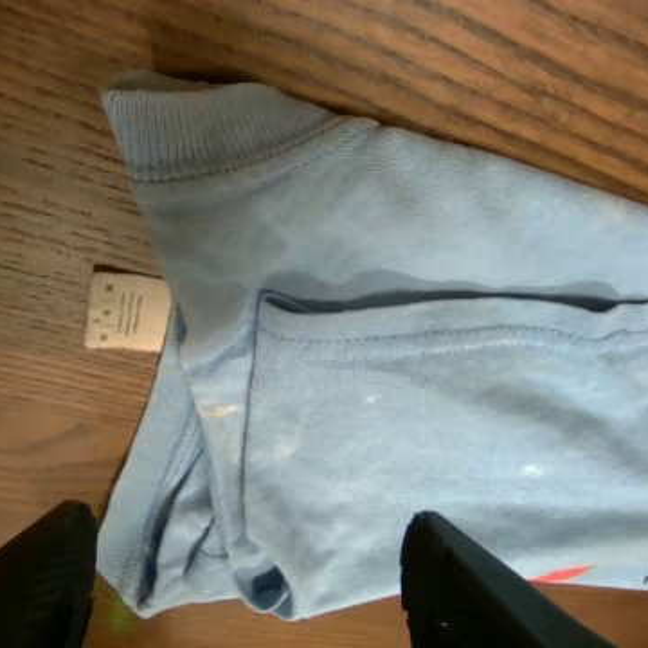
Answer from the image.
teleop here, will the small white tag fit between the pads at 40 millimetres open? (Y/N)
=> Y
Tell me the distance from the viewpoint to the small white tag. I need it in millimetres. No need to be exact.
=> 168 millimetres.
